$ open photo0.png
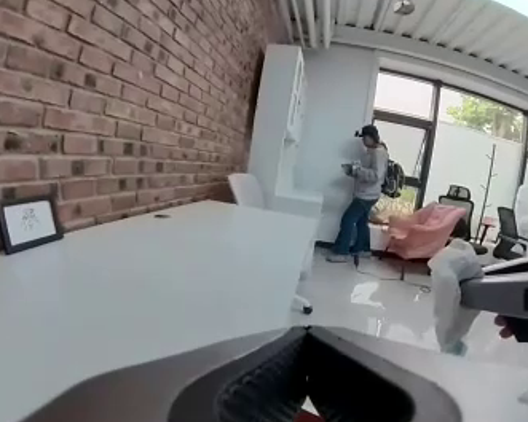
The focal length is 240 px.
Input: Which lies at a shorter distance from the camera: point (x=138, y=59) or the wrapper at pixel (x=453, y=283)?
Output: the wrapper at pixel (x=453, y=283)
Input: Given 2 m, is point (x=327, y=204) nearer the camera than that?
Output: no
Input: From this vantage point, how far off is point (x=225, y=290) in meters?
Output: about 0.45 m
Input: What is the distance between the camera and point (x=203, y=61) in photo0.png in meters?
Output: about 1.05 m
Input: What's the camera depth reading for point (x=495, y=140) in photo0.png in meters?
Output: about 2.55 m
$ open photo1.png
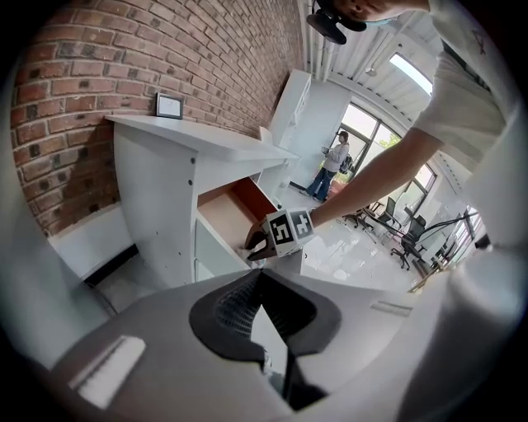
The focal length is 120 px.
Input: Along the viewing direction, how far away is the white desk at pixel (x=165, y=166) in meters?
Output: about 0.17 m
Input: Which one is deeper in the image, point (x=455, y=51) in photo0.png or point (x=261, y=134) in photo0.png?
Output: point (x=455, y=51) in photo0.png
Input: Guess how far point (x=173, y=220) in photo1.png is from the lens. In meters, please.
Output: about 0.22 m
